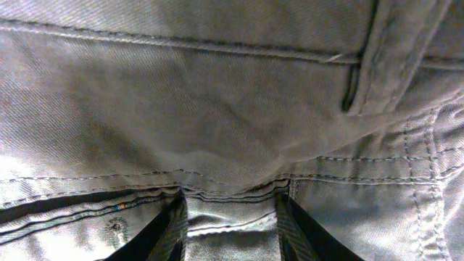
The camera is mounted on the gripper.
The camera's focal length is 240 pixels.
Query: Vertically, in the tool's frame, how far is it from the tool tip's line to the grey shorts near <232, 109>?
[A] 0.045 m up
[B] 0.045 m down
Result: A
Query: For this image, determine the depth of the grey shorts near <232, 109>.
[A] 0.078 m
[B] 0.042 m
Result: A
